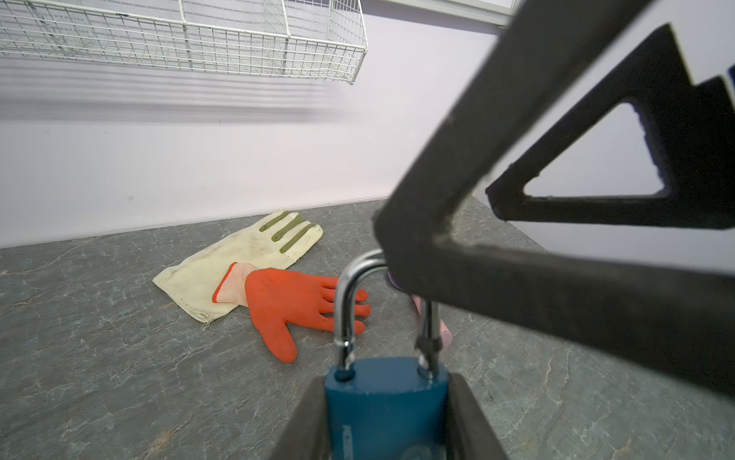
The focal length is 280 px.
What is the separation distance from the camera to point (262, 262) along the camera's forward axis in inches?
18.41

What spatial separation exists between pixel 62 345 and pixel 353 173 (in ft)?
1.73

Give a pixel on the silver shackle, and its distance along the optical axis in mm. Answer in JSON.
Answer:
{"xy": [343, 307], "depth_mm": 87}

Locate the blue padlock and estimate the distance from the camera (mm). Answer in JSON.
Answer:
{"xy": [385, 425], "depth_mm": 83}

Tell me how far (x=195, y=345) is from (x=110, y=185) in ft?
1.09

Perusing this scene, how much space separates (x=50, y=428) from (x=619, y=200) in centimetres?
46.5

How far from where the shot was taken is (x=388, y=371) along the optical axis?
0.290 ft

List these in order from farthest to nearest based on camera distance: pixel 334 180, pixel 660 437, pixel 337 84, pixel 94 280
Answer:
pixel 334 180
pixel 337 84
pixel 94 280
pixel 660 437

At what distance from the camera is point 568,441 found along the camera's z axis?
11.89 inches

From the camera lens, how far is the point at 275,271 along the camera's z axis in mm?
437

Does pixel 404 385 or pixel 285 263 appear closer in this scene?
pixel 404 385

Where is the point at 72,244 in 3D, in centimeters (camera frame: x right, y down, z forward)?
(-46.6, 2.2, 47.4)

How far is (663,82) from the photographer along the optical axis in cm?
8.9

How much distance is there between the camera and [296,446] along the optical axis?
0.216ft

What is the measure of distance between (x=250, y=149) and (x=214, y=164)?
7.0 centimetres

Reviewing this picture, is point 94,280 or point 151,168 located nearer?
point 94,280

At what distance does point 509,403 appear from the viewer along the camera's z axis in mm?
331

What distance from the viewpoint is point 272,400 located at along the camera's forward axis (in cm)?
31.1

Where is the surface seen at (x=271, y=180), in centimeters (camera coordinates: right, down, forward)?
(-20.0, -9.7, 60.7)
